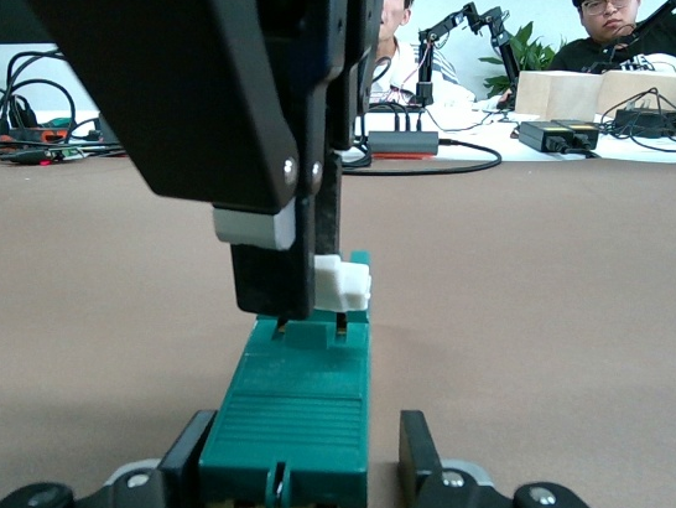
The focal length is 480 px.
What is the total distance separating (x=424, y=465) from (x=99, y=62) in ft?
0.369

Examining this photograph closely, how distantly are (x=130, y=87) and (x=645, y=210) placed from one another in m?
0.436

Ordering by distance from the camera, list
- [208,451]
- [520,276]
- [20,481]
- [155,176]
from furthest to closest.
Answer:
[520,276] → [20,481] → [208,451] → [155,176]

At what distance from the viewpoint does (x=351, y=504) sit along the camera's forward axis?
0.122m

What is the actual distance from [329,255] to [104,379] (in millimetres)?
116

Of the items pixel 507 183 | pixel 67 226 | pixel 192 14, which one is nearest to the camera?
pixel 192 14

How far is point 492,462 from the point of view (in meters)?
0.154

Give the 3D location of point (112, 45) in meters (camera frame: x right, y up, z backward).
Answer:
(-0.038, 0.035, -0.082)

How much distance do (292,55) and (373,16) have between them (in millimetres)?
52

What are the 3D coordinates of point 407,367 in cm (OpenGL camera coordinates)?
(3.0, -4.9, -20.5)

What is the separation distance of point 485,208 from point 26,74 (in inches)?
31.02

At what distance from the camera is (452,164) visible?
57.8 cm

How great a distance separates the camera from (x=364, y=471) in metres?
0.120

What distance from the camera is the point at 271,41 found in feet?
0.353

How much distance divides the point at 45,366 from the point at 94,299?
0.211 ft

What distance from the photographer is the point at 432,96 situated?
4.006ft

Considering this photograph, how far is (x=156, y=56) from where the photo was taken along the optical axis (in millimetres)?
82

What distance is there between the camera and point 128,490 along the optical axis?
0.108 metres

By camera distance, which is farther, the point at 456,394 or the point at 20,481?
the point at 456,394

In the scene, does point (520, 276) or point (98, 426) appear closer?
point (98, 426)

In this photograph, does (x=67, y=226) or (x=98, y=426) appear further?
(x=67, y=226)

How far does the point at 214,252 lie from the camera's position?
1.092 feet

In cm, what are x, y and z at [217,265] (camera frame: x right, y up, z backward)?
(-7.8, -0.8, -31.2)
